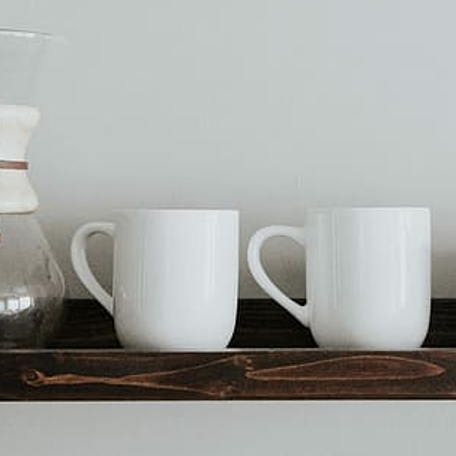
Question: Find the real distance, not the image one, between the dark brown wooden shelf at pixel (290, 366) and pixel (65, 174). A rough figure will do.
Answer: That's roughly 0.3 m.

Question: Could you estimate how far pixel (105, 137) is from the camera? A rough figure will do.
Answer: I'd estimate 1.5 m.

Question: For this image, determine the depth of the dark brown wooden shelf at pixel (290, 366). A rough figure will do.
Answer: Around 1.3 m.

